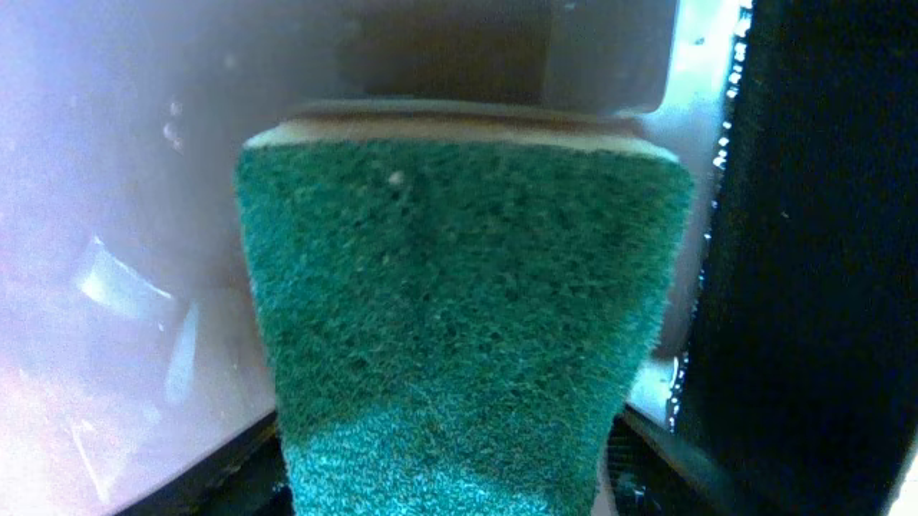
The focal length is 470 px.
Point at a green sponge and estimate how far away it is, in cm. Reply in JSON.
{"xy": [461, 263], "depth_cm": 5.9}
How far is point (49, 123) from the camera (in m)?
0.079
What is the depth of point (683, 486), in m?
0.064
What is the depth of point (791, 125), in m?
0.071
